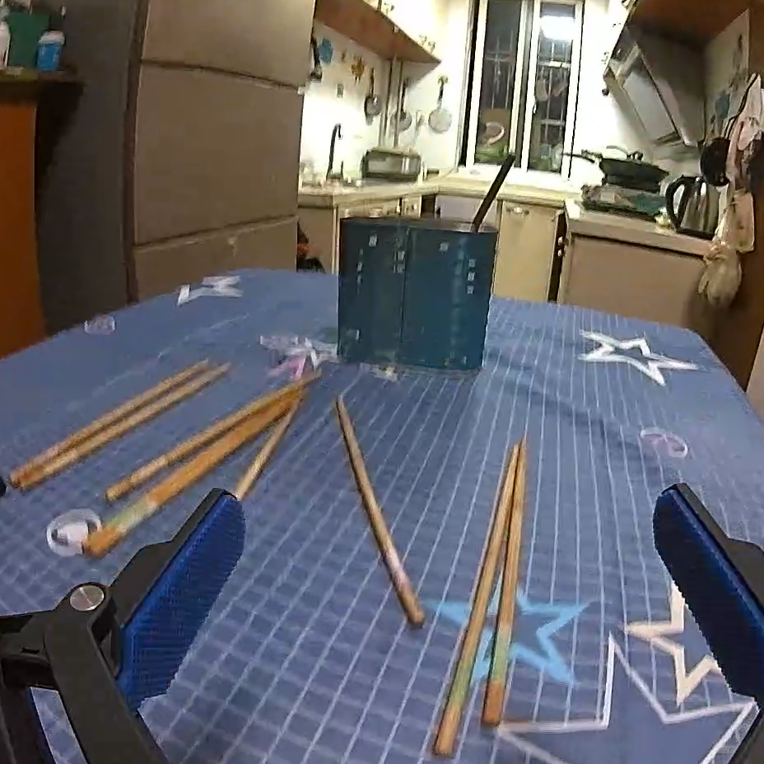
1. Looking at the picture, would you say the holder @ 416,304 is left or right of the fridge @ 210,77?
Right
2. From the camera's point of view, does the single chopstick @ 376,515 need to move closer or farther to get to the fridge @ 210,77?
Farther
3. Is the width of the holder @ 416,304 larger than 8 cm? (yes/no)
Yes
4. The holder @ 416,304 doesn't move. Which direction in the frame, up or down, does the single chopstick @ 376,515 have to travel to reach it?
Up
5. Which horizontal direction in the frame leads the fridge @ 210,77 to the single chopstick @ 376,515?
Right
